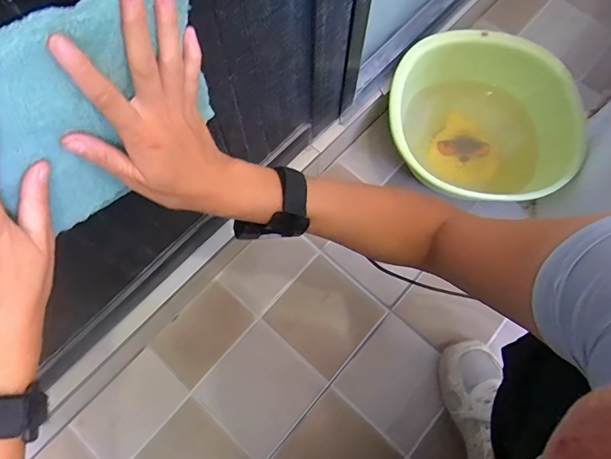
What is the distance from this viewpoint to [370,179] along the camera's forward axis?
0.73m

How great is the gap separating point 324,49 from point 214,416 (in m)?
0.52

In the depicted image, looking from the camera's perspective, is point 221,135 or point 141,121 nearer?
point 141,121

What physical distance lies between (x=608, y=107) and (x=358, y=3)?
0.48 m

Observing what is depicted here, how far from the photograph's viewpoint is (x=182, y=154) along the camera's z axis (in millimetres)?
321

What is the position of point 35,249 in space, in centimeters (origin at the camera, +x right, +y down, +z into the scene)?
(-18.0, 1.3, 27.4)

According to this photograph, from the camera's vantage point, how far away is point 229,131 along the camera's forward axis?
1.500 feet

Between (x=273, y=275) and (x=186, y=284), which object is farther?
(x=273, y=275)

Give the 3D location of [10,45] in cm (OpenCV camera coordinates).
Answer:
(-15.6, -9.7, 21.7)

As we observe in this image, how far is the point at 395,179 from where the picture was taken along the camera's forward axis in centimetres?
72.1

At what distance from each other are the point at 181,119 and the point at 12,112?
4.31 inches

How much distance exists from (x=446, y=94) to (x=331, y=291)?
1.411ft

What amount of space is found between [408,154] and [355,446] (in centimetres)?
43.2

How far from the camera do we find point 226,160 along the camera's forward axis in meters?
0.36

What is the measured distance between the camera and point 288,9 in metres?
0.39

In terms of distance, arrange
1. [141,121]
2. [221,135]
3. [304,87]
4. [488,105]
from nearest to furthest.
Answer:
[141,121], [221,135], [304,87], [488,105]

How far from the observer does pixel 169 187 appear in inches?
12.81

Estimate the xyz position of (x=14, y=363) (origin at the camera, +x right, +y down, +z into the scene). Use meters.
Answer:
(-0.182, 0.083, 0.258)

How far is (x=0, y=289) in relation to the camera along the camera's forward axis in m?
0.26

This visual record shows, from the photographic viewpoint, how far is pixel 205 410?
59.9cm

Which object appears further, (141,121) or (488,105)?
(488,105)

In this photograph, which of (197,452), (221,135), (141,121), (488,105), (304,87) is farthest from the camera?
(488,105)

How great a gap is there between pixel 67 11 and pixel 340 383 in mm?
558
